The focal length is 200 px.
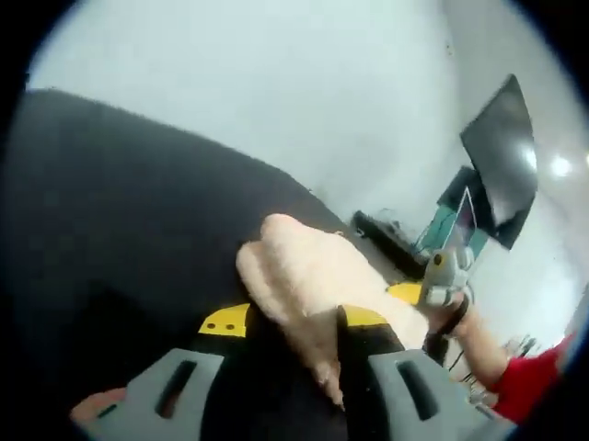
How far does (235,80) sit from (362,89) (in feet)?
1.841

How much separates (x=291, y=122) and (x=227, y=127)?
237mm

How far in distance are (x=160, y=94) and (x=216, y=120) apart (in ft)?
0.693

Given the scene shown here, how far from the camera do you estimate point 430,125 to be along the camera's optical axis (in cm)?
113.2

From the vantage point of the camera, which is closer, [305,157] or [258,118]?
[258,118]

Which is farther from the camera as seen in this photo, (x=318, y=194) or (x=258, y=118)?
(x=318, y=194)

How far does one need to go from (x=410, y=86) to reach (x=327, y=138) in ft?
2.321

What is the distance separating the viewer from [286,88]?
559 millimetres

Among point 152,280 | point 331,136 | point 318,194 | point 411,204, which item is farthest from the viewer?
point 411,204

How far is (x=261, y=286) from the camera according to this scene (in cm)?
14.7

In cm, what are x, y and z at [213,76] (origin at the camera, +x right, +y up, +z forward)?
(-24.9, 42.6, 41.6)

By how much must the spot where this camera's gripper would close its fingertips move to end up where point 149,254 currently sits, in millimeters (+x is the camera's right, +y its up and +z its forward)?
(-121, 23, 1)

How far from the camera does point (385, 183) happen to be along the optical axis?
1.210 meters

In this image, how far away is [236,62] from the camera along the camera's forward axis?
1.381 feet

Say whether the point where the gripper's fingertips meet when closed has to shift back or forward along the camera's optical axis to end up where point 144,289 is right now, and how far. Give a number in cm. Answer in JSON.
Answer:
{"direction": "back", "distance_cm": 2.6}

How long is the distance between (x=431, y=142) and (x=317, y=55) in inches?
51.79

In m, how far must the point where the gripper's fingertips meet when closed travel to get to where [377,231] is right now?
1.166

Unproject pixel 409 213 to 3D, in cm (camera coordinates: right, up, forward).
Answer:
(113.1, 7.7, 176.3)

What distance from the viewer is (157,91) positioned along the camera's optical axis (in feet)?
1.133

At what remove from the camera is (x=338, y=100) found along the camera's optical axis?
68.5 centimetres

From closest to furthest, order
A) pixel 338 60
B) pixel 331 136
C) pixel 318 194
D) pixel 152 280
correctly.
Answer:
1. pixel 152 280
2. pixel 338 60
3. pixel 331 136
4. pixel 318 194

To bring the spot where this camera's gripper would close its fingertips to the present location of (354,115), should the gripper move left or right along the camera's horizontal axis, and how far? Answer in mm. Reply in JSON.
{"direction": "right", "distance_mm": 260}

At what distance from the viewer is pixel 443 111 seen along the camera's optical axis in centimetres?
113.4

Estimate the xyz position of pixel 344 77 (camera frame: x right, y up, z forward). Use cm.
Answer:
(19.0, 59.1, 62.5)

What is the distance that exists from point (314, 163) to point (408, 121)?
2.455 ft

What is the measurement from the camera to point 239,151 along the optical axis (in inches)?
24.49

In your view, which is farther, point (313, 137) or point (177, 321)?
point (313, 137)
